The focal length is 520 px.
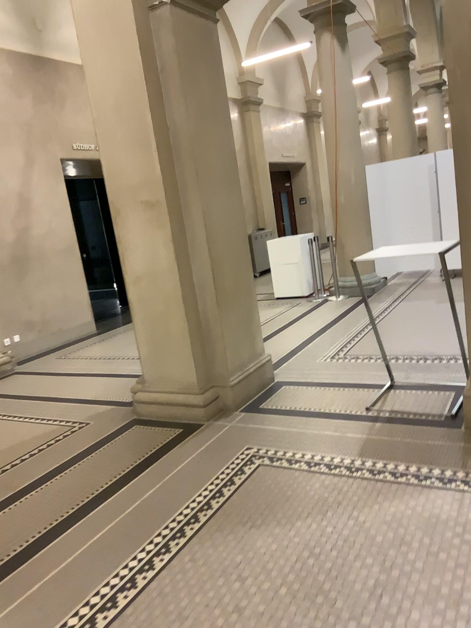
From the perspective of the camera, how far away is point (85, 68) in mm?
3945

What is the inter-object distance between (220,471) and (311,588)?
3.85 ft

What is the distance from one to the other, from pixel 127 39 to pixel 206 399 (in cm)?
268

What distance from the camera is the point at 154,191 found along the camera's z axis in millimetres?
3863

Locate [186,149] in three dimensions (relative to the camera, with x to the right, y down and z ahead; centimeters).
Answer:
(-36, -117, 389)

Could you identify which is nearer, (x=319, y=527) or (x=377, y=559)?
(x=377, y=559)

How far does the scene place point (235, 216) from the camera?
4270 millimetres

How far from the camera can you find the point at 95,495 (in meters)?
3.15

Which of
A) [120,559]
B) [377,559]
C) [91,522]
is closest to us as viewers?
[377,559]

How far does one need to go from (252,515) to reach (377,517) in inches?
24.6

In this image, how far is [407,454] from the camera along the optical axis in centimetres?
313

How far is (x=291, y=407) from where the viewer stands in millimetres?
4094

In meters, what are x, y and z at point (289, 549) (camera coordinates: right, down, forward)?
(0.25, 1.10, 2.39)

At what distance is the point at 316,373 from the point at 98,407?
1.98 m

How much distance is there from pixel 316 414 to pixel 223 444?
75 centimetres

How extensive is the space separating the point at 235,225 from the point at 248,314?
0.74 meters

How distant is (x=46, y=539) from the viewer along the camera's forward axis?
2766mm

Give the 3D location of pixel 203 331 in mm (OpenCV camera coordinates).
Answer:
(-240, 187, 4086)

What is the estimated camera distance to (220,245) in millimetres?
4145

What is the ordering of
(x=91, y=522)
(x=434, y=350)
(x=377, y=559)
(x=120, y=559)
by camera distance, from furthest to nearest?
(x=434, y=350) > (x=91, y=522) > (x=120, y=559) > (x=377, y=559)

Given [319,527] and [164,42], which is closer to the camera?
[319,527]

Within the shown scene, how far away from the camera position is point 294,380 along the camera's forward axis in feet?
15.3

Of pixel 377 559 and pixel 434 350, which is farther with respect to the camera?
pixel 434 350
